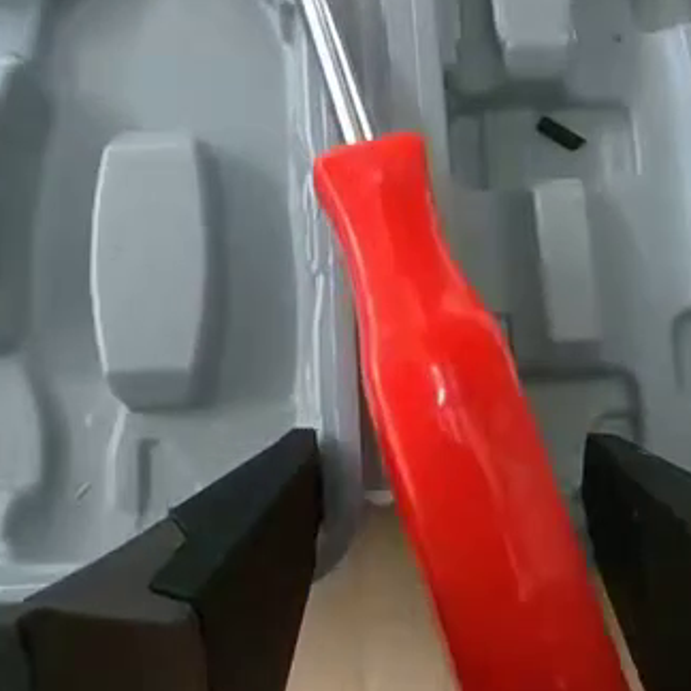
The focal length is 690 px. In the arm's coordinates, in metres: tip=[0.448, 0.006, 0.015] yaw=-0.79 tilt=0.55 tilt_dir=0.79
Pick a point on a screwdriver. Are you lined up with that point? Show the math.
Screwdriver: pixel (470, 468)
Going straight down, the gripper lands at: (451, 463)
Gap right in the picture: about -0.001 m
Gap up in the picture: about -0.002 m
Picture right, in the arm's axes = (cos(yaw), sin(yaw)) = (cos(-0.79), sin(-0.79)) = (0.704, -0.710)
Picture up, in the arm's axes = (-sin(yaw), cos(yaw)) = (0.710, 0.704)
Move = gap right * picture right + gap up * picture up = -0.001 * (0.704, -0.710) + (-0.002) * (0.710, 0.704) = (-0.002, -0.001) m
New position = tip + move = (0.448, 0.006) + (-0.002, -0.001) = (0.446, 0.005) m
Distance to move = sqrt((-0.002)^2 + (-0.001)^2) = 0.002 m
Lined up (within 0.02 m)? 0.002 < 0.02, so yes
